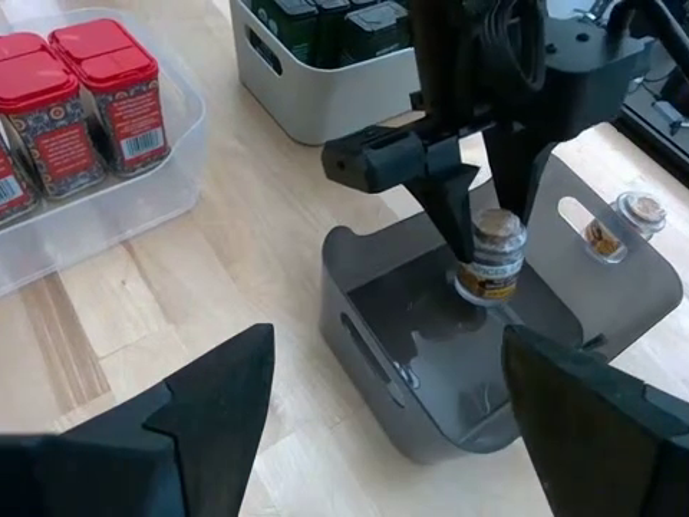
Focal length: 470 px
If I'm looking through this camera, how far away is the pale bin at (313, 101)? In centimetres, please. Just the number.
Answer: 35.8
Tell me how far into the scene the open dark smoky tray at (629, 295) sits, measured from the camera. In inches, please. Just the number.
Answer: 12.0
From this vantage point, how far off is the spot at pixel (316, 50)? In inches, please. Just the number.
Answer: 15.6
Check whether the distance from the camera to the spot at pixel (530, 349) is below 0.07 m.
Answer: No
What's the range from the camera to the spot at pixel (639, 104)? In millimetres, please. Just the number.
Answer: 2150
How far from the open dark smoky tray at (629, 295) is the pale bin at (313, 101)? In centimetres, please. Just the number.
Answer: 26.2
